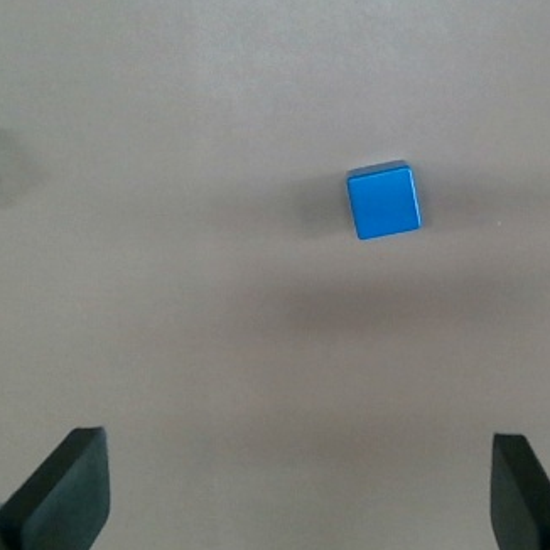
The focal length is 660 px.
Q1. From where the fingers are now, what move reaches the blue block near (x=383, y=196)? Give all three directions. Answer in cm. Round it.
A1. Right by 4 centimetres / up by 3 centimetres / forward by 34 centimetres

